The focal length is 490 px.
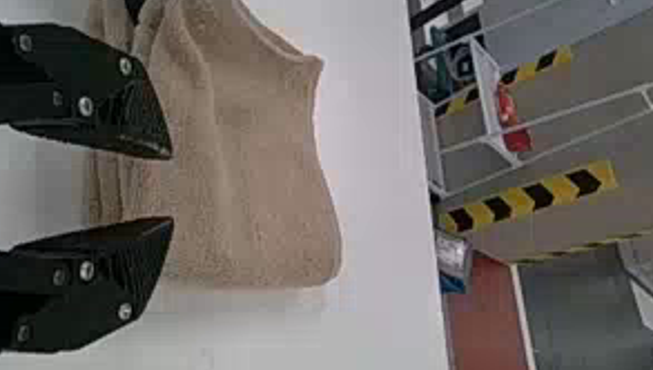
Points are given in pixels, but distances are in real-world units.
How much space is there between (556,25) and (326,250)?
236.5 cm

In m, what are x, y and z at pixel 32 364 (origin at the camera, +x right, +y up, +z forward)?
(-0.142, -0.086, 0.234)

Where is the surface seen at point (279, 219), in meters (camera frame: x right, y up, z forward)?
(-0.034, -0.025, 0.352)

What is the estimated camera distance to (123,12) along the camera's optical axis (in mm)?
356

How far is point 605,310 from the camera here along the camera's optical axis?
4.378 m

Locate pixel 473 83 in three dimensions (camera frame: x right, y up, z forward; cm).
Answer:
(78.2, 54.0, 255.3)

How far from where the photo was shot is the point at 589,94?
205.3cm

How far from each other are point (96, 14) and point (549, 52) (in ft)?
7.634

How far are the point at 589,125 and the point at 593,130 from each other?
3.1 cm

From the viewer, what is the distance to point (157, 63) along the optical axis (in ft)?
1.064

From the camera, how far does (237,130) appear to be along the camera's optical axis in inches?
14.17

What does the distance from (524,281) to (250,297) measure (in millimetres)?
3119

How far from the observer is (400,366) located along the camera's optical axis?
0.443 meters

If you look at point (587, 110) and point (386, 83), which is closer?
point (386, 83)

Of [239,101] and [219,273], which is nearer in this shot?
[219,273]

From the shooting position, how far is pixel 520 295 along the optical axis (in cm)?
295.1

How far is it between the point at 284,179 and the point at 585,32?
2294 millimetres

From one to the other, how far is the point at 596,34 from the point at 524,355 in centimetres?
175.6

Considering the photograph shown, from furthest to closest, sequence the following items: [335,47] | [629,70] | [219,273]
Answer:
[629,70], [335,47], [219,273]

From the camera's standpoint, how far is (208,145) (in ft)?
1.042

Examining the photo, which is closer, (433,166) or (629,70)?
(629,70)

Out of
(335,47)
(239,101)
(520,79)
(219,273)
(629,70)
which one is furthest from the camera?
(520,79)

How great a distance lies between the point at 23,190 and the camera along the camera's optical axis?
10.30 inches
